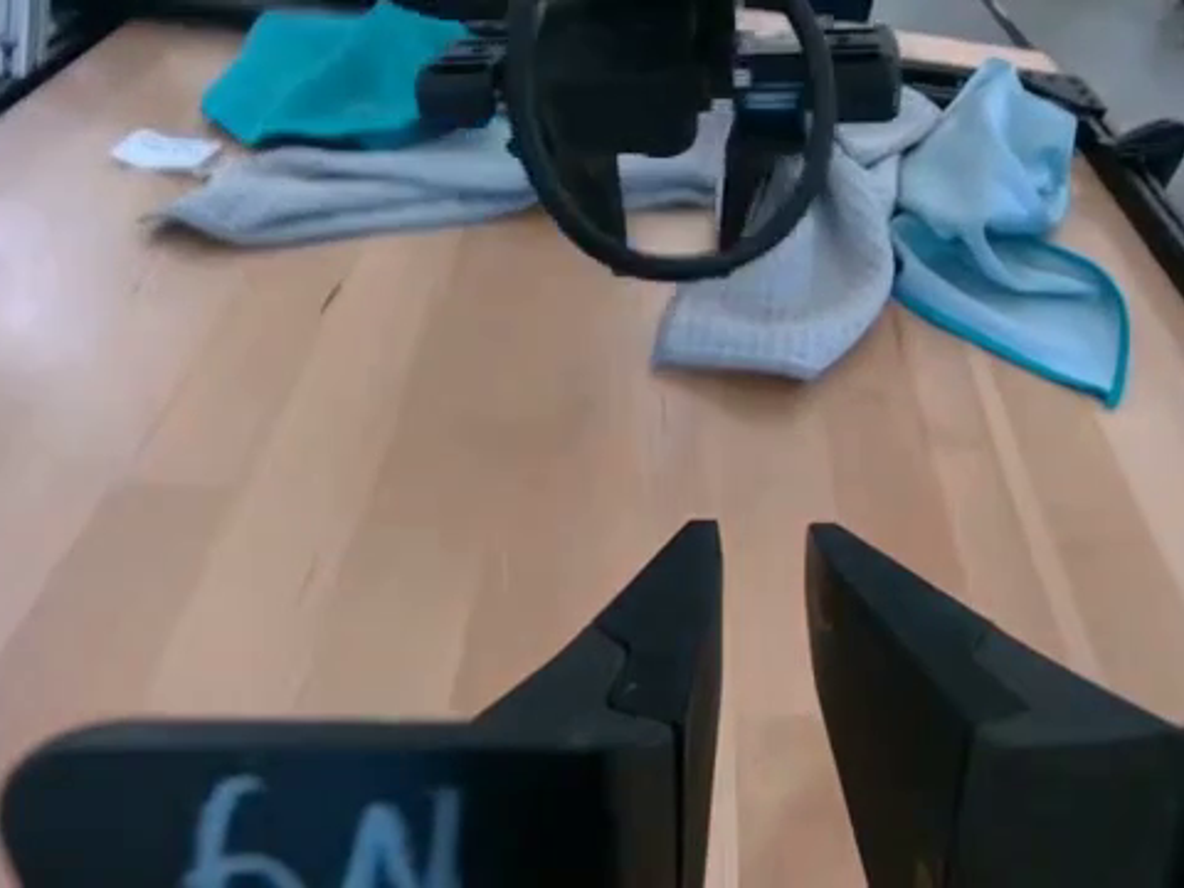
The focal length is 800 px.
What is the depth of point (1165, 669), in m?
0.300
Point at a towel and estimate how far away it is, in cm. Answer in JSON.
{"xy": [997, 284], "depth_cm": 44.9}
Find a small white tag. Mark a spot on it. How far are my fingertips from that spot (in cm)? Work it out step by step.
Where the fingertips would meet: at (756, 577), depth ≈ 10.9 cm
Small white tag: at (159, 151), depth ≈ 45.4 cm
Forward = object depth - fingertip depth = 45.4 - 10.9 = 34.5 cm
Right of the fingertips ≈ -30.8 cm
Down from the fingertips ≈ -18.4 cm
Straight-line distance = sqrt(forward^2 + right^2 + down^2) = sqrt(34.5^2 + (-30.8)^2 + (-18.4)^2) = 49.8 cm
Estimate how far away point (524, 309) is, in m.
0.400
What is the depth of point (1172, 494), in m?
0.367
